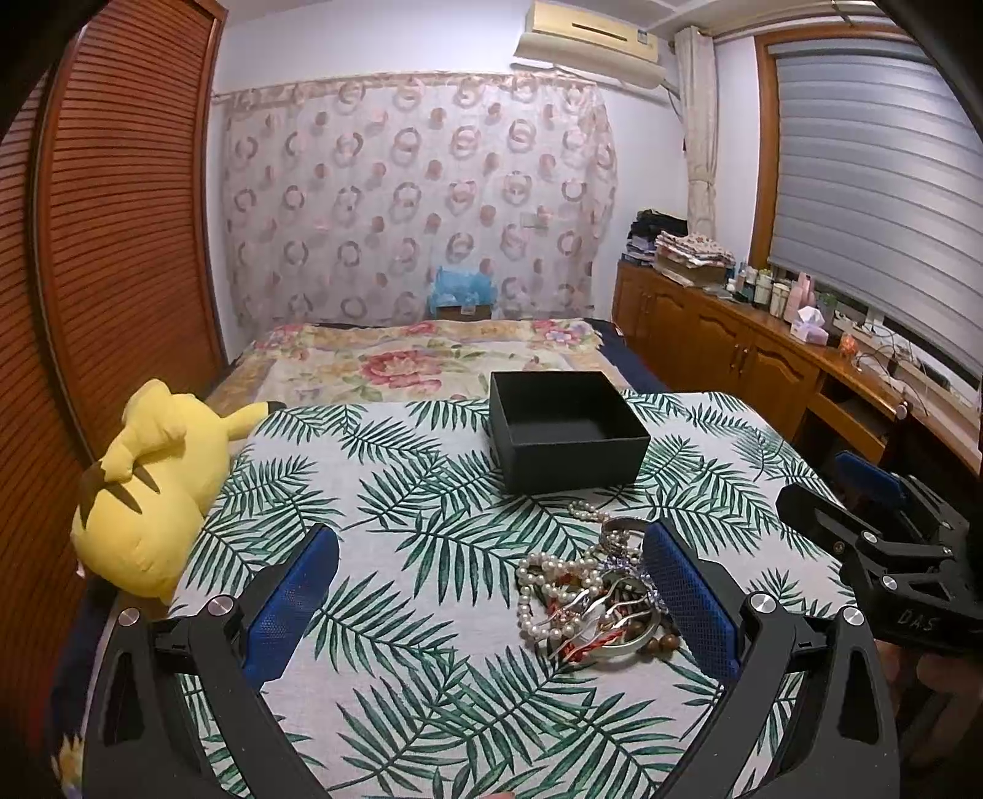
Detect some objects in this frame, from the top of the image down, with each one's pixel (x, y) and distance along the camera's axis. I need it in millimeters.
1. patterned curtain: [344, 200], 1695 mm
2. blue plastic bag: [464, 289], 2028 mm
3. pink bottle: [799, 294], 1119 mm
4. wooden cabinet: [627, 303], 2153 mm
5. wooden cabinet: [663, 330], 1818 mm
6. wooden cabinet: [717, 340], 1433 mm
7. wooden cabinet: [778, 383], 1113 mm
8. black box: [552, 431], 413 mm
9. white pearl necklace: [543, 571], 261 mm

